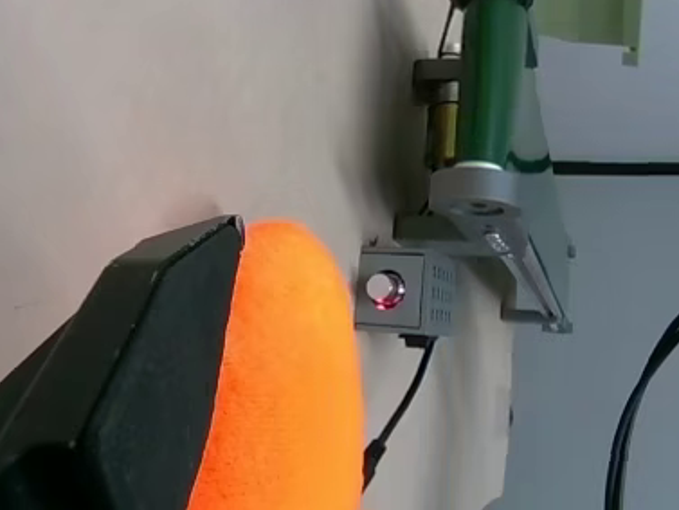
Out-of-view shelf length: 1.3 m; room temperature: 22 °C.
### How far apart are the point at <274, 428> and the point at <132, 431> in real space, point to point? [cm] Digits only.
9.2

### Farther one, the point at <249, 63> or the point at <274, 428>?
point at <249, 63>

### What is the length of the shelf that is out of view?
The out-of-view shelf is 1.3 m long.

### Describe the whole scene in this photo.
A black gripper jaw and a bright orange, soft-looking object fill the lower left, in front of a pale surface. To the right are a small grey box with a round white knob and a black cable, and a dark green cylinder attached to grey metal parts. More black cables run across a grey-blue area at the far right.

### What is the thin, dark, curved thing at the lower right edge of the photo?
It looks like black cable.

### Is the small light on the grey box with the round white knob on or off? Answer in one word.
On

